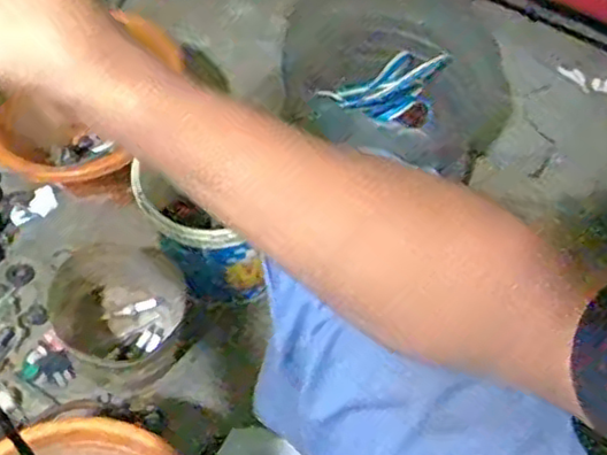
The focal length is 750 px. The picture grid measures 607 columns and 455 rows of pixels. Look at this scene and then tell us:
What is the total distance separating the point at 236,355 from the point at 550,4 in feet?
2.507

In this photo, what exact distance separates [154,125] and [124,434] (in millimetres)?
435

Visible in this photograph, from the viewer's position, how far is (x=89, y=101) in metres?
0.327

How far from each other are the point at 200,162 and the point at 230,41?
1.073 m

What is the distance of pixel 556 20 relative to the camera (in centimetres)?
124.3

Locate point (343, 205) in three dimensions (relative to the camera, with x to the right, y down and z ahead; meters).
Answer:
(0.020, -0.011, 0.375)

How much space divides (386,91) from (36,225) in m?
0.498

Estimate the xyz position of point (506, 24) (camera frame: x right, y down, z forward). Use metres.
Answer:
(0.347, -0.347, 1.288)

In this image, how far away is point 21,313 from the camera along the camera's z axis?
94.4cm

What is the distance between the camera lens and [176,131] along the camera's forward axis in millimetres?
344

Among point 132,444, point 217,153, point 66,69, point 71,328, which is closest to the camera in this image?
point 66,69

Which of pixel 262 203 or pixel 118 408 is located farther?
pixel 118 408

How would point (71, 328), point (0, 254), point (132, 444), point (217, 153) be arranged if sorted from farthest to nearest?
point (0, 254)
point (71, 328)
point (132, 444)
point (217, 153)

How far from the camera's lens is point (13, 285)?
96.2 centimetres

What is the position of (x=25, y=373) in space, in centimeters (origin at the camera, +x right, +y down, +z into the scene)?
(-33.8, 17.8, 90.6)

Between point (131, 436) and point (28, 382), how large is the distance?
0.276m

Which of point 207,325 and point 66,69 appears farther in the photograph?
point 207,325

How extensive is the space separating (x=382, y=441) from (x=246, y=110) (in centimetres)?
23.4

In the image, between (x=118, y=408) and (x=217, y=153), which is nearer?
(x=217, y=153)

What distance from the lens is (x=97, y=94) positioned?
0.327m

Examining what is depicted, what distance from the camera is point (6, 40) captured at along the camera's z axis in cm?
30.9

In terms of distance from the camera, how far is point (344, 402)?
1.557ft

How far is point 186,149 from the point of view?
348 millimetres
